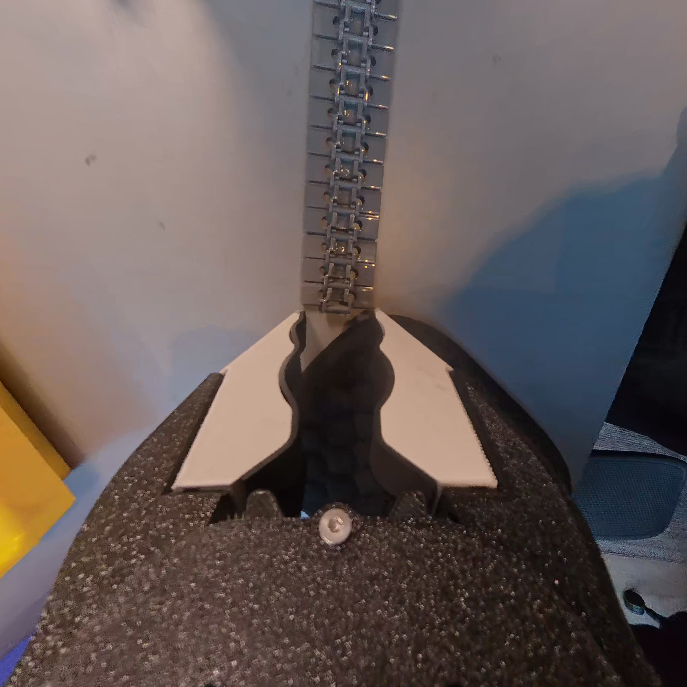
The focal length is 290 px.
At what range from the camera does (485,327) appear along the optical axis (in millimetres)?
169

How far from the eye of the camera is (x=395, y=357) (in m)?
0.102

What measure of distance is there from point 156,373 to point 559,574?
17.1 centimetres

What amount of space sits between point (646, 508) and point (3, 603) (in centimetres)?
52.5

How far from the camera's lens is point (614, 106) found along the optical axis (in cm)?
15.4

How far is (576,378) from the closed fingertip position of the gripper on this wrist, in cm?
15.5

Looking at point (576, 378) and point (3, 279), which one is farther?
point (576, 378)

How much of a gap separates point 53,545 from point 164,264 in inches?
6.68

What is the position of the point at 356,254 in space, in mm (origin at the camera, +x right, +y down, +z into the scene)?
(7, -47, 153)

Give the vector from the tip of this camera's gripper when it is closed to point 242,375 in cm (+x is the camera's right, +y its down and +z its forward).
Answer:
(-3.3, 2.5, -6.0)

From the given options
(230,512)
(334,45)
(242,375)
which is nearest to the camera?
(230,512)

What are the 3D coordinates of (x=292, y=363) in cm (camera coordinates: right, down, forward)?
(-1.8, 0.7, 10.1)

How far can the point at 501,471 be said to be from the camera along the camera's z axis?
2.58 inches

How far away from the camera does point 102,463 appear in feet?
0.513

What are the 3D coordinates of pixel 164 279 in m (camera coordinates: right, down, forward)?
(-0.089, -0.032, 0.144)

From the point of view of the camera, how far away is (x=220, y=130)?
0.134 metres

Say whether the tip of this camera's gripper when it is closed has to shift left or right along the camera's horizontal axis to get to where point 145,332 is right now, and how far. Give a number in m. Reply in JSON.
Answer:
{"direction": "left", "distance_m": 0.101}

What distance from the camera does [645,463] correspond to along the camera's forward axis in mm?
288

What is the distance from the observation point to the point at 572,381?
0.600 ft

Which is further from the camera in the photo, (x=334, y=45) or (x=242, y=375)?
(x=334, y=45)

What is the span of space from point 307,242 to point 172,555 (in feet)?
0.438

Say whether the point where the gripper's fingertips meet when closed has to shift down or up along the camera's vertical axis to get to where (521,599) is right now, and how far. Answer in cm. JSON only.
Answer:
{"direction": "down", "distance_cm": 5.3}

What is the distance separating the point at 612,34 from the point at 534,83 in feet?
0.155

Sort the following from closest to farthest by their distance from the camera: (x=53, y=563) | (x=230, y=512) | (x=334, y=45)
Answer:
(x=230, y=512)
(x=334, y=45)
(x=53, y=563)

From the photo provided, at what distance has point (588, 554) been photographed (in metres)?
0.052

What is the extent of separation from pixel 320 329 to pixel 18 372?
0.493 ft
